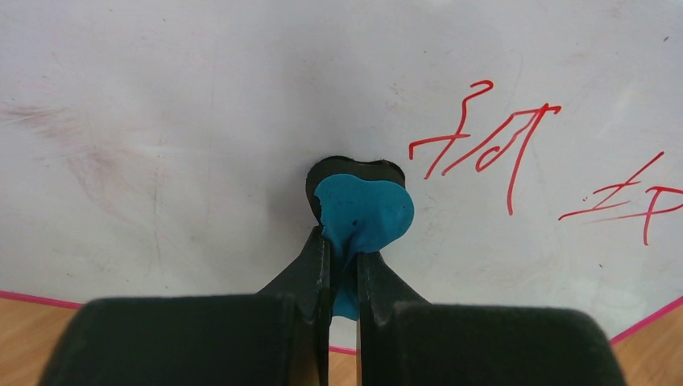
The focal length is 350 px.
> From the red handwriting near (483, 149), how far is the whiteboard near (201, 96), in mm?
~101 mm
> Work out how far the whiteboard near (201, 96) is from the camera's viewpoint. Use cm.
~11.4 cm
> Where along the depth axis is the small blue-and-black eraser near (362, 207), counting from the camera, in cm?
~11.8 cm
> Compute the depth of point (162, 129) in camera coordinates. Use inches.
~4.8 in
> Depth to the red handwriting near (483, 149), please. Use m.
~0.129 m
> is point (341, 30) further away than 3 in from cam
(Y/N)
Y
